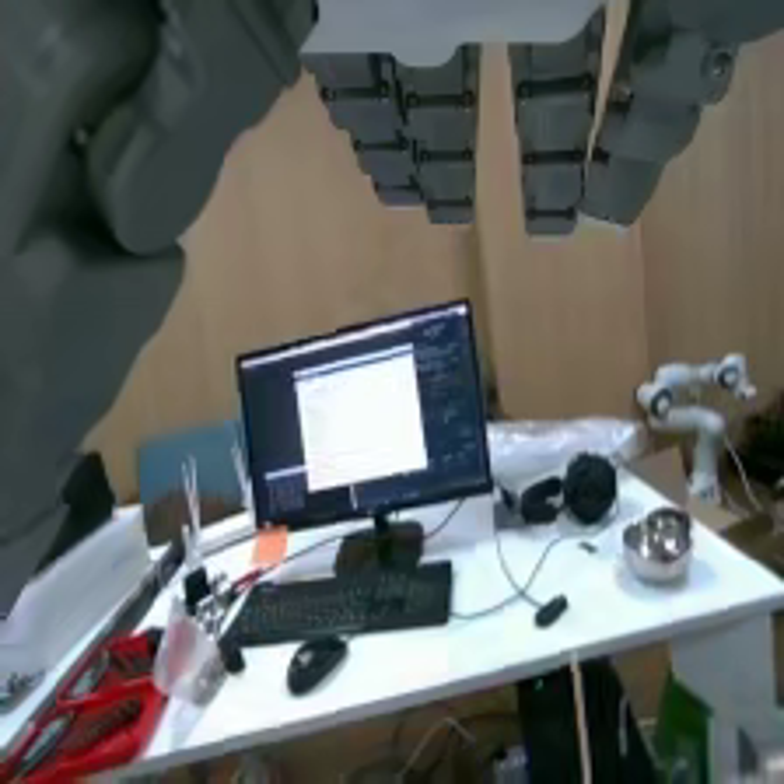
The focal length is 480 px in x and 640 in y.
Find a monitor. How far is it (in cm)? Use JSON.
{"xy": [365, 421], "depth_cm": 109.6}
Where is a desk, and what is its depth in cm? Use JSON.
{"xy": [491, 624], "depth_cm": 82.3}
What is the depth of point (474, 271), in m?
2.76
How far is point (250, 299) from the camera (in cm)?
271.5
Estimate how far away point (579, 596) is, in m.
0.84
